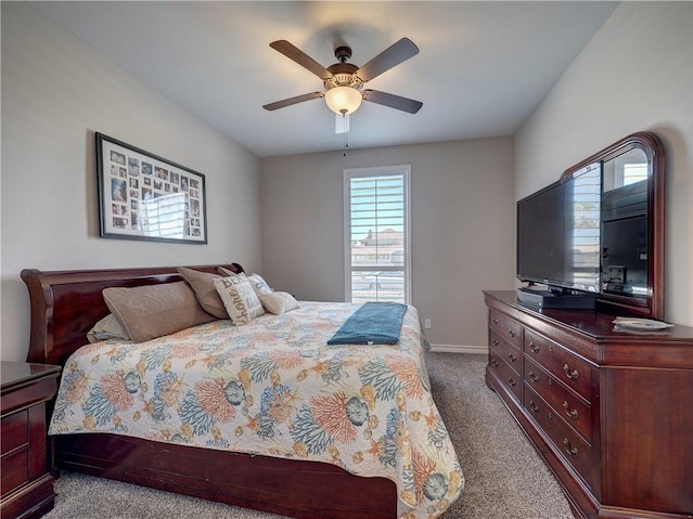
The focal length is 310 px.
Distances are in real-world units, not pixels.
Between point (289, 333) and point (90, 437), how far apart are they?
1148mm

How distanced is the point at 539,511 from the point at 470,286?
2582 mm

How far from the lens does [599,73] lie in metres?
1.98

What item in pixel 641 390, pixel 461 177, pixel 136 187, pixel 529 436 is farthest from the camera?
pixel 461 177

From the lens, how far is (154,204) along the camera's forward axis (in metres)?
2.57

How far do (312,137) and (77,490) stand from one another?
3.45 m

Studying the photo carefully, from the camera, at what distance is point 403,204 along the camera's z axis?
3.96 meters

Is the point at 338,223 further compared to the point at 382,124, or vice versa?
the point at 338,223

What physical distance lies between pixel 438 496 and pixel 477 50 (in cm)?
258

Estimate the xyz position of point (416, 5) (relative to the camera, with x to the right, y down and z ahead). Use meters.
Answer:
(0.40, -1.44, 1.78)

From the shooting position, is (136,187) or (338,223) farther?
(338,223)

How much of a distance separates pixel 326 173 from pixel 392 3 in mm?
2471

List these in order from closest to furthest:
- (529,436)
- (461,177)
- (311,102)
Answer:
1. (529,436)
2. (311,102)
3. (461,177)

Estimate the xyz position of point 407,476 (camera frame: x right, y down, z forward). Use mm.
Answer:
(235, 838, 1215)

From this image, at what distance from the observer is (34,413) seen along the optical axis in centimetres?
146

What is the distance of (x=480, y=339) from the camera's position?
3.81 meters

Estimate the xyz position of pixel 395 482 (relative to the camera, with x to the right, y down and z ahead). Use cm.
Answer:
(20, 91, 129)

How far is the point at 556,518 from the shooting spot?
4.63 feet

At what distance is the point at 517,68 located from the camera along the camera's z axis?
2.37m

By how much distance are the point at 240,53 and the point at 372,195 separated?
2244 mm

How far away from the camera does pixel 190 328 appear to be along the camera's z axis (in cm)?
213

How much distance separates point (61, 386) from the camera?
1677mm

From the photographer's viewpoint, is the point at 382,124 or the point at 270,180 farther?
the point at 270,180
